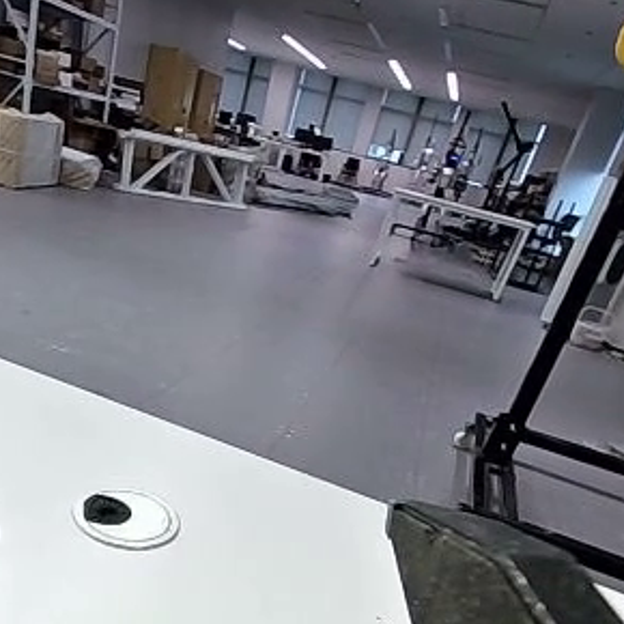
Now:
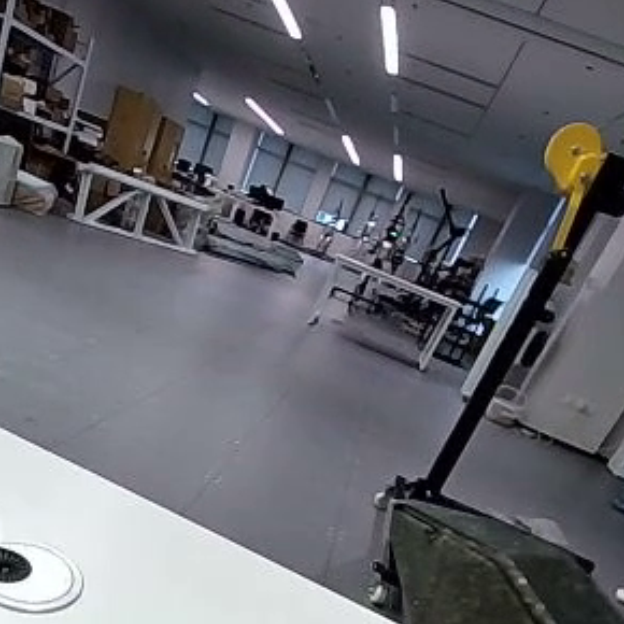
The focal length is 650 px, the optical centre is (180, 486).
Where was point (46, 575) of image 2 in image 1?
[144, 517]
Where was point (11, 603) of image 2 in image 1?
[114, 541]
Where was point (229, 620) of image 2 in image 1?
[320, 547]
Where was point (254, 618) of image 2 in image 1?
[345, 544]
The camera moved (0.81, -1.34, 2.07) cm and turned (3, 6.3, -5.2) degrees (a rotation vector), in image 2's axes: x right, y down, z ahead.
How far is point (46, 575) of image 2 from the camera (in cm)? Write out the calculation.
Match in image 1: (144, 517)
Lens distortion: small
With the camera's turn undone = (144, 517) rotated by (-3, -6.3, 5.2) degrees = (67, 545)
Parallax in y = 545 - 575 = -30 px
Pixels from centre = 545 - 486 = 59 px
Depth = (focal length * move down - pixels from centre * move ahead) / parallax = (650 * (-1.34) - 59 * 2.07) / (-30) = (-871 - 122.13) / (-30) = -993.13 / (-30) = 33.1 cm
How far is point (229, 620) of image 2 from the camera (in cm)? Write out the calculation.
Match in image 1: (320, 547)
Lens distortion: small
With the camera's turn undone = (320, 547) rotated by (-3, -6.3, 5.2) degrees = (240, 589)
Parallax in y = 589 - 620 = -31 px
Pixels from centre = 589 - 486 = 103 px
Depth = (focal length * move down - pixels from centre * move ahead) / parallax = (650 * (-1.34) - 103 * 2.07) / (-31) = (-871 - 213.21) / (-31) = -1084.21 / (-31) = 35.0 cm
